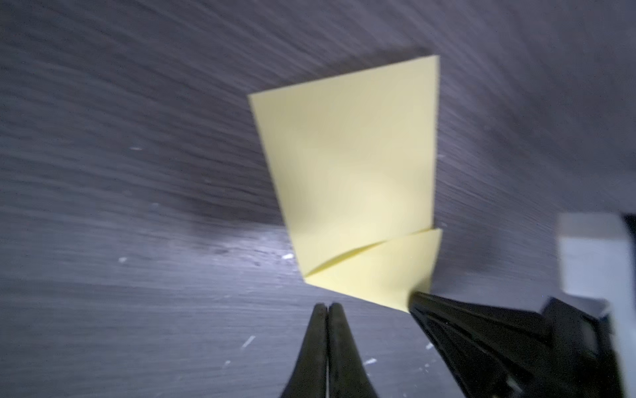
[request] Fingertips: closer than 20 centimetres to the paper at pixel (346, 161)? Write 1 for yes and 0 for no.
[reply] 1
